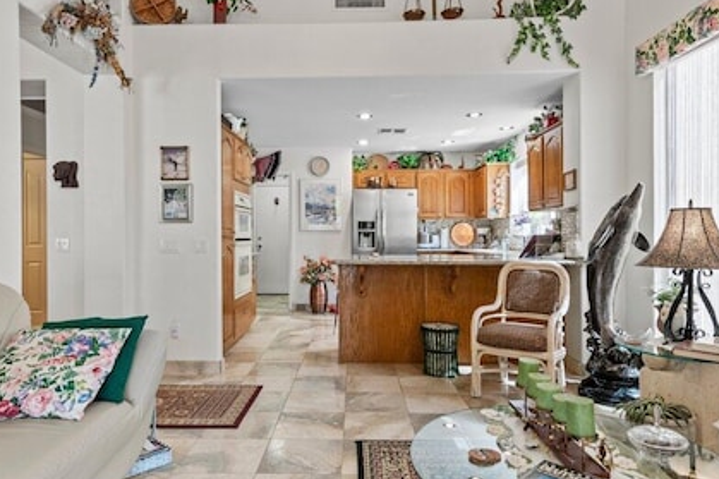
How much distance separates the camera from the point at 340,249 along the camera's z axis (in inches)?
287

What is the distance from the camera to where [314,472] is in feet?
7.52

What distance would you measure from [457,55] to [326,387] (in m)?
2.77

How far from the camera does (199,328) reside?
3951mm

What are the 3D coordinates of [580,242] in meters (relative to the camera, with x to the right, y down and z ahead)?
(1.75, 0.03, 3.90)

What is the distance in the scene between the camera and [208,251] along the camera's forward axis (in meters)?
3.95

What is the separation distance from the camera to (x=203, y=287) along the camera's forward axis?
13.0ft

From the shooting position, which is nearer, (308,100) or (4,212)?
(4,212)

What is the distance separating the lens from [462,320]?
170 inches

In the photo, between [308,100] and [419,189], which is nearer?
[308,100]

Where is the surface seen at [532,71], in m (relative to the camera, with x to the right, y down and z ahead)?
(1.36, -1.33, 3.87)

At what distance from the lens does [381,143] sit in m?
6.74

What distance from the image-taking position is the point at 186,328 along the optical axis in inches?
155

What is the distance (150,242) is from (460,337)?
108 inches

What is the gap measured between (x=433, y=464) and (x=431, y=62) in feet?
10.5

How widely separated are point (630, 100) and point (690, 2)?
2.71 ft

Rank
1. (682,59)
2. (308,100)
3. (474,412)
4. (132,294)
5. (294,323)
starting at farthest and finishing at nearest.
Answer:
(294,323), (308,100), (132,294), (682,59), (474,412)

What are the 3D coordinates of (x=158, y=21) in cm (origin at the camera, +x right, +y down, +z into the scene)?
(-163, -176, 387)

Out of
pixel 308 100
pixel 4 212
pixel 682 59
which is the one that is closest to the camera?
pixel 4 212

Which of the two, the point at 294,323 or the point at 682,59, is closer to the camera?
the point at 682,59

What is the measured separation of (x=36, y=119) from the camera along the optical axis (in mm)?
5237

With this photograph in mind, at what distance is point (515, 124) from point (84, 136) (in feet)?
14.7

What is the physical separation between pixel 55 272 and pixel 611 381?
14.8 ft
